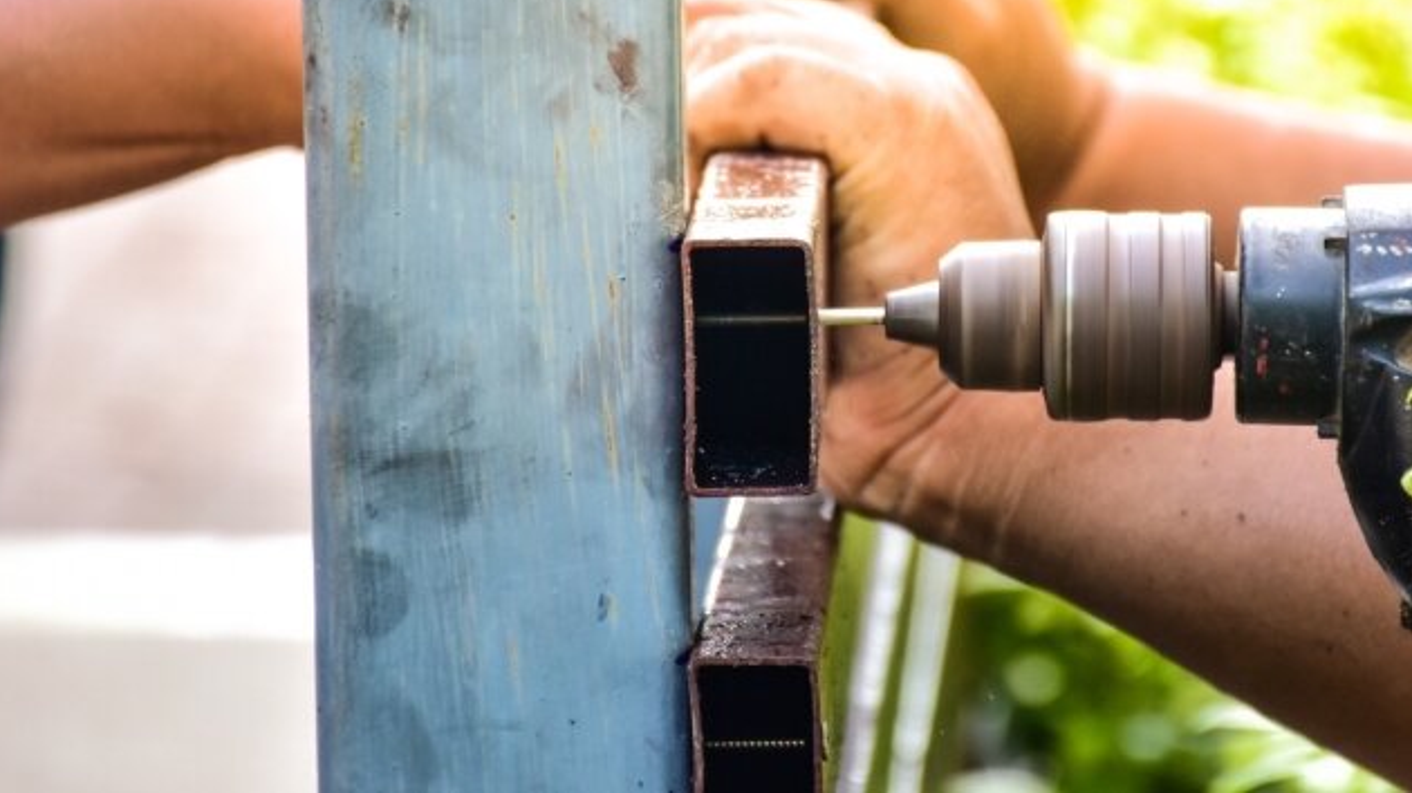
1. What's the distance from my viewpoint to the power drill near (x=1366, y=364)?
approx. 0.825 m
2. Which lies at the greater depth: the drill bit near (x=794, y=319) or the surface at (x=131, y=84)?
the surface at (x=131, y=84)
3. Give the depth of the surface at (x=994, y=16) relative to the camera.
approx. 1.226 m
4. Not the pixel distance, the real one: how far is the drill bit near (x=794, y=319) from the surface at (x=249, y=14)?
approx. 0.203 m
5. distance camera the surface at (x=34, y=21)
approx. 0.935 m
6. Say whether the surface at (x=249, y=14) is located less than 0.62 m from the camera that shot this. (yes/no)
no
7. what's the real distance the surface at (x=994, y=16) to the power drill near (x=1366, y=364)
approx. 0.416 m
